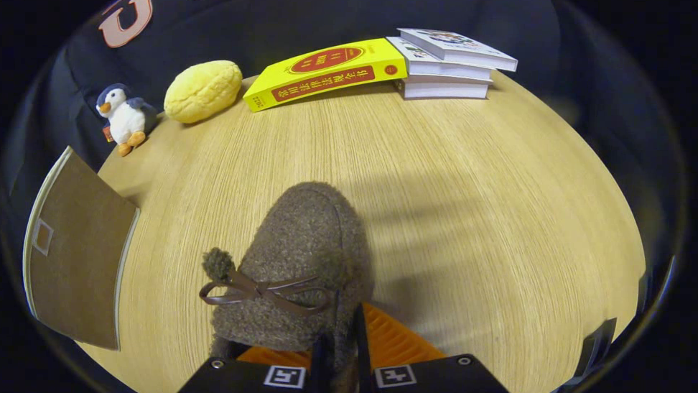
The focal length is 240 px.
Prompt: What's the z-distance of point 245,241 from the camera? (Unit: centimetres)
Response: About 20.5 cm.

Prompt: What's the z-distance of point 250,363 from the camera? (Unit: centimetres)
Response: About 6.3 cm.

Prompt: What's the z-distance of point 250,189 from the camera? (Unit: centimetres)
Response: About 24.5 cm.

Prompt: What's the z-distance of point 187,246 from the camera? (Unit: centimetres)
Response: About 20.8 cm.

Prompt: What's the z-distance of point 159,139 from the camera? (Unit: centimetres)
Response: About 37.5 cm.

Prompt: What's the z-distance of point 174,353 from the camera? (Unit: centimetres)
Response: About 12.9 cm.

